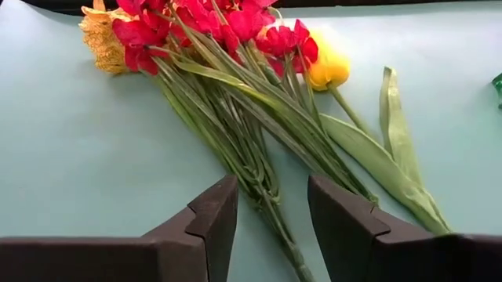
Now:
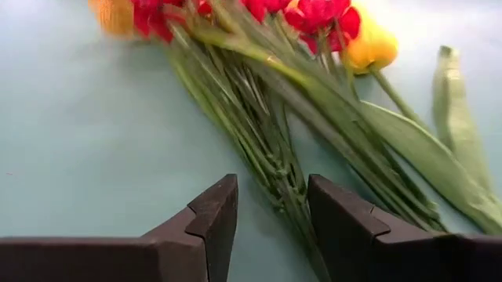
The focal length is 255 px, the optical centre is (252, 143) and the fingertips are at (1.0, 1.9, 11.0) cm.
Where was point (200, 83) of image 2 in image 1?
[185, 105]
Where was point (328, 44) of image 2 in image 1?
[292, 67]
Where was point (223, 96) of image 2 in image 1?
[207, 119]
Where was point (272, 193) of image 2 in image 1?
[251, 197]
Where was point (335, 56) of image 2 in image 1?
[299, 76]
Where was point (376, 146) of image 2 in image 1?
[329, 153]
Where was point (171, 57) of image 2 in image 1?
[159, 85]
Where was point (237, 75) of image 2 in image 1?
[217, 100]
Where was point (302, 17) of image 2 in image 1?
[270, 44]
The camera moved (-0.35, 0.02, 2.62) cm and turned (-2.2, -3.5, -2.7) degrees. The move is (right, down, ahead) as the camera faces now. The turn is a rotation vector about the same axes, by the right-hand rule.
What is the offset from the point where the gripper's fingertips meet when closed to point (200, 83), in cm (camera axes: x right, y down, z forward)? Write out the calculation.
In image 1: (185, 105)
Lens distortion: small
Corrected for the turn = (185, 105) rotated by (2.2, 3.5, 2.7) degrees = (203, 93)
Shift in y = 93 - 83 = 10 px
Pixels from centre = 93 - 143 = -50 px
Depth = (focal length * move down - pixels from centre * move ahead) / shift = (255 * 0.02 - (-50) * 2.62) / 10 = (5.1 - (-131)) / 10 = 136.1 / 10 = 13.6 cm
Right of the camera = (x - centre x) * depth / focal length = (200 - 252) * 13.6 / 255 = -2.8 cm
Down from the camera = (y - centre y) * depth / focal length = (83 - 143) * 13.6 / 255 = -3.2 cm
From the fingertips = (right, down, depth) - fingertips = (-2.8, -3.2, 13.6) - (1.0, 1.9, 11.0) = (-3.8, -5.1, 2.6) cm
Between the fingers? no
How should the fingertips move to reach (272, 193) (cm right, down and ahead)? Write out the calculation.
In image 1: (251, 197)
Lens distortion: small
Corrected for the turn = (251, 197) rotated by (2.2, 3.5, 2.7) degrees = (264, 187)
Shift in x = 264 - 272 = -8 px, too small to triangulate
Depth: about 11.4 cm
Right of the camera = (x - centre x) * depth / focal length = (272 - 252) * 11.4 / 255 = 0.9 cm
Down from the camera = (y - centre y) * depth / focal length = (193 - 143) * 11.4 / 255 = 2.2 cm
From the fingertips = (right, down, depth) - fingertips = (0.9, 2.2, 11.4) - (1.0, 1.9, 11.0) = (-0.1, 0.3, 0.4) cm
Between the fingers? yes
